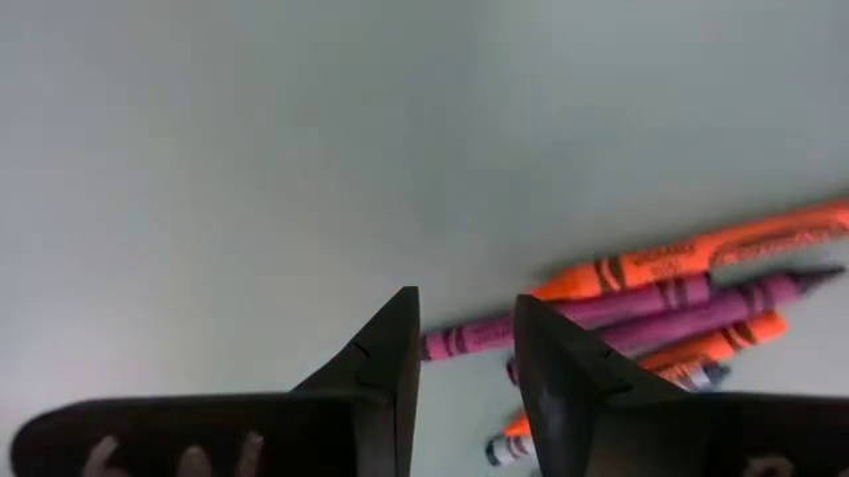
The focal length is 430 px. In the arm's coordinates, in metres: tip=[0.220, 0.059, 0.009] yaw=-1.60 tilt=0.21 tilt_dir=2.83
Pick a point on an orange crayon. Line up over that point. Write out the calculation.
Orange crayon: pixel (815, 225)
Spot straight below the gripper: (470, 265)
Gap right in the image ≈ 0.084 m
Gap up in the image ≈ 0.021 m
Image right, in the arm's axes = (cos(yaw), sin(yaw)) = (cos(-1.60), sin(-1.60)) = (-0.029, -1.000)
Image up, in the arm's axes = (-sin(yaw), cos(yaw)) = (1.000, -0.029)
Move = gap right × image right + gap up × image up = 0.084 × (-0.029, -1.000) + 0.021 × (1.000, -0.029) = (0.019, -0.085) m
Target = tip + move = (0.220, 0.059) + (0.019, -0.085) = (0.239, -0.026) m
Distance to move = √(0.019² + (-0.085)²) = 0.087 m
Lined up before the move (within 0.02 m)? 0.087 ≥ 0.02, so no
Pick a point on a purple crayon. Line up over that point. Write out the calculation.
Purple crayon: pixel (634, 337)
Spot straight below the gripper: (470, 265)
Gap right in the image ≈ 0.046 m
Gap up in the image ≈ -0.014 m
Image right, in the arm's axes = (cos(yaw), sin(yaw)) = (cos(-1.60), sin(-1.60)) = (-0.029, -1.000)
Image up, in the arm's axes = (-sin(yaw), cos(yaw)) = (1.000, -0.029)
Move = gap right × image right + gap up × image up = 0.046 × (-0.029, -1.000) + (-0.014) × (1.000, -0.029) = (-0.015, -0.046) m
Target = tip + move = (0.220, 0.059) + (-0.015, -0.046) = (0.205, 0.013) m
Distance to move = √((-0.015)² + (-0.046)²) = 0.048 m
Lined up before the move (within 0.02 m)? 0.048 ≥ 0.02, so no
